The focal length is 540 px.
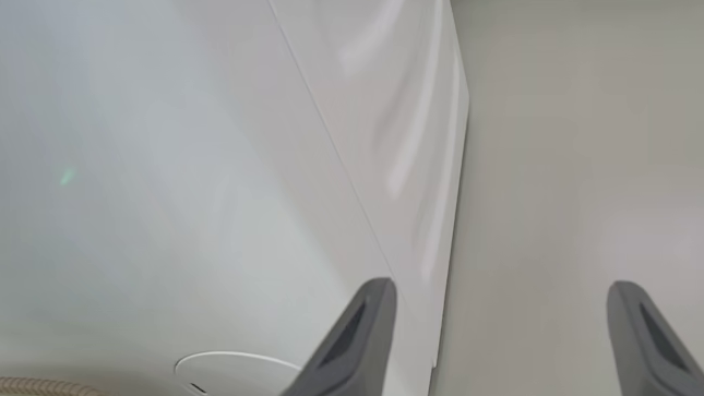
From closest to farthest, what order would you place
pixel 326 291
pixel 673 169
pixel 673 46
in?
pixel 326 291 → pixel 673 169 → pixel 673 46

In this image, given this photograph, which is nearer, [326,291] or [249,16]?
[249,16]

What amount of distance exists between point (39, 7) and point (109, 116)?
43 mm

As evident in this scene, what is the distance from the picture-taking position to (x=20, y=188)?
11.01 inches

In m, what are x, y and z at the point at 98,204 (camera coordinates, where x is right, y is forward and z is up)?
(-0.111, 0.278, -0.004)

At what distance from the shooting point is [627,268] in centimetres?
45.1

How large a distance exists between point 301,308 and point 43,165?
132 millimetres

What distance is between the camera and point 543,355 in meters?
0.422

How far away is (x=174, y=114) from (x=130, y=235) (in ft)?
0.290

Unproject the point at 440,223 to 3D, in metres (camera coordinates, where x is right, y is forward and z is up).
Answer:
(0.079, 0.494, -0.022)

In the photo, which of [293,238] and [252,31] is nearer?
[252,31]

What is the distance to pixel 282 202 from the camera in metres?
0.251

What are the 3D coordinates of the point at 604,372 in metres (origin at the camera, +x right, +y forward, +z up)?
(0.198, 0.391, -0.139)

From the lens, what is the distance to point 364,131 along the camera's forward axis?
32.4 centimetres

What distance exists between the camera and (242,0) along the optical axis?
222 mm

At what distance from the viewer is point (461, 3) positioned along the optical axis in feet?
3.045

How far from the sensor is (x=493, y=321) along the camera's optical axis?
1.516ft

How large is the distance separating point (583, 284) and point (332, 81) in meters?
0.304

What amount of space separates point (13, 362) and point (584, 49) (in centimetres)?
71.3

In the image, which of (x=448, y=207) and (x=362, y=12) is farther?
(x=448, y=207)

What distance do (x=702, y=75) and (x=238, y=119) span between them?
62.5cm

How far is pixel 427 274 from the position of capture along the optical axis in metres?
0.432

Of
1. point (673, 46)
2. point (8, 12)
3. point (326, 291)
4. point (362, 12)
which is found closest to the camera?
point (8, 12)
